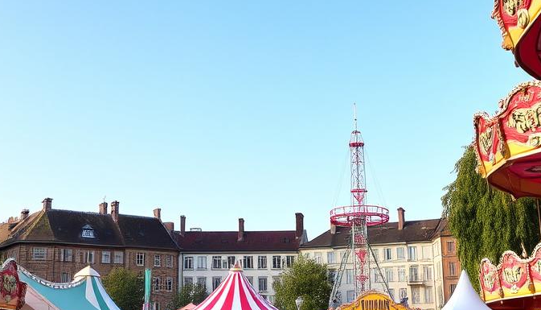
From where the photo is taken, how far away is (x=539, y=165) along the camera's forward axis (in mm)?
16777

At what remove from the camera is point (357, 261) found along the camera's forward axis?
132 ft

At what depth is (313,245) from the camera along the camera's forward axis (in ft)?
232

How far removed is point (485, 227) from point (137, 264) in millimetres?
42586

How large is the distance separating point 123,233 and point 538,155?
181 ft

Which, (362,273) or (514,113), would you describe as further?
(362,273)

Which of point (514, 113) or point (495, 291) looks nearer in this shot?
point (514, 113)

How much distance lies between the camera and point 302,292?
5286 cm

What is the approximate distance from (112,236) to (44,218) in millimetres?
6304

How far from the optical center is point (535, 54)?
1642cm

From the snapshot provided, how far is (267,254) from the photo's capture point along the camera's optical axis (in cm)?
7319

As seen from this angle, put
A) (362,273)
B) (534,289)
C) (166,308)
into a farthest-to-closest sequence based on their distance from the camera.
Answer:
(166,308) → (362,273) → (534,289)

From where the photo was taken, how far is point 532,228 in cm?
2800

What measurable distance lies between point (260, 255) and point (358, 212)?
35676 mm

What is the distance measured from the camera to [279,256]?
7292 centimetres

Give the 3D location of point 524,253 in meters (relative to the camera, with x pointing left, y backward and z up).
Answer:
(-7.23, -20.52, -2.79)

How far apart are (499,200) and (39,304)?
1772 cm

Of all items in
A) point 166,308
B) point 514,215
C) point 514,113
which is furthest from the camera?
point 166,308

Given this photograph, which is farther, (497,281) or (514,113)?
(497,281)

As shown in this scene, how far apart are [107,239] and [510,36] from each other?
53.5 m

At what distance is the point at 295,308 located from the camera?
173 feet

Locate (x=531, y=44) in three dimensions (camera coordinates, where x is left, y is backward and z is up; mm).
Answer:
(-5739, -15835, 2423)

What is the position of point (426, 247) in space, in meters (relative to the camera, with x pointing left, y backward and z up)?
(-14.38, -66.29, -8.55)
